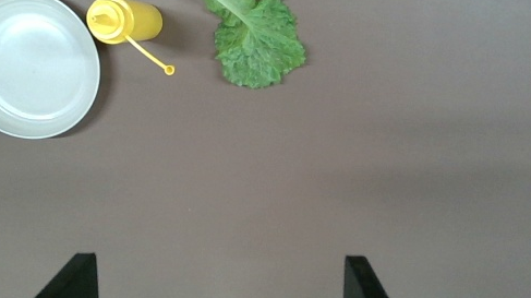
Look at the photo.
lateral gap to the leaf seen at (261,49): 0.026 m to the right
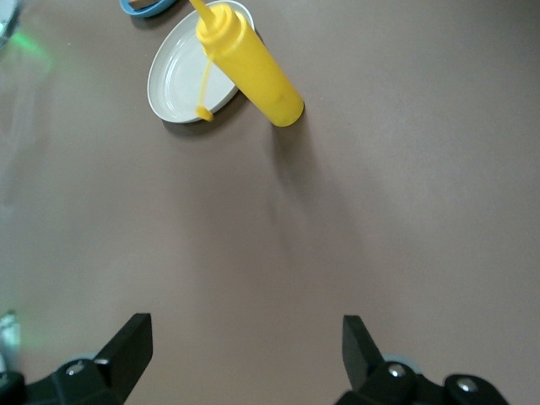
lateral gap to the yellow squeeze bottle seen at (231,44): 0.021 m to the left
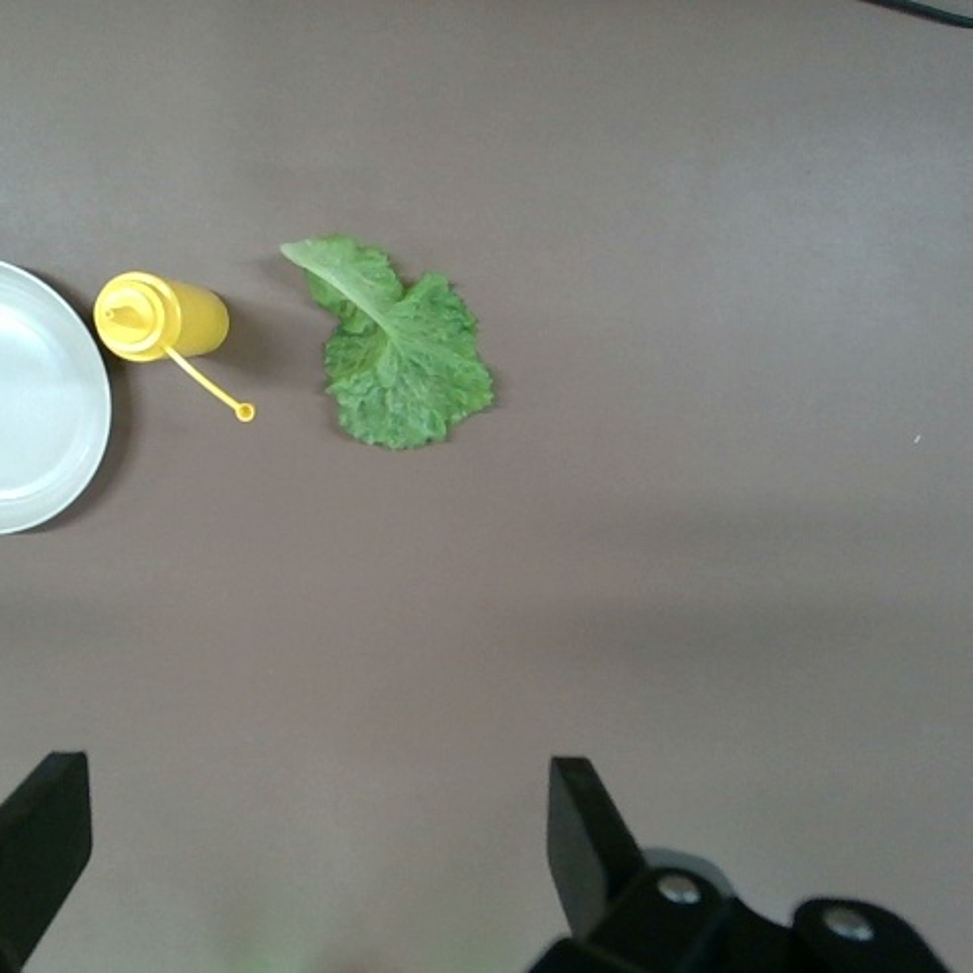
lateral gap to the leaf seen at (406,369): 0.034 m to the right
